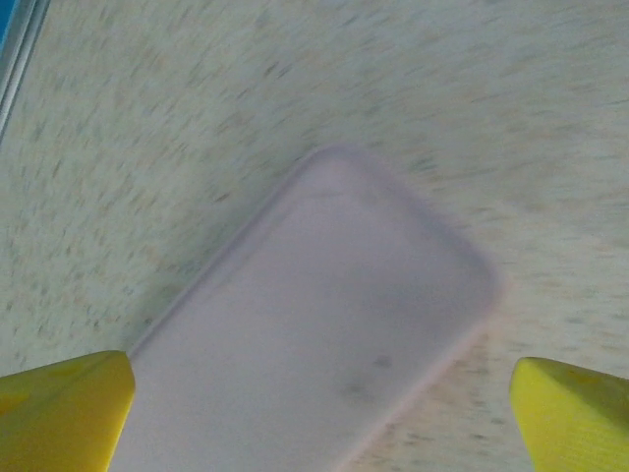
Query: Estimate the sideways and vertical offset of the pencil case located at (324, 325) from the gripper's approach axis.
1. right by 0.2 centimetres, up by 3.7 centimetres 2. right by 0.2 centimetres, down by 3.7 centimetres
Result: 2.
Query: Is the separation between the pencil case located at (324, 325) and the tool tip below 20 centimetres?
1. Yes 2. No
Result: 1.
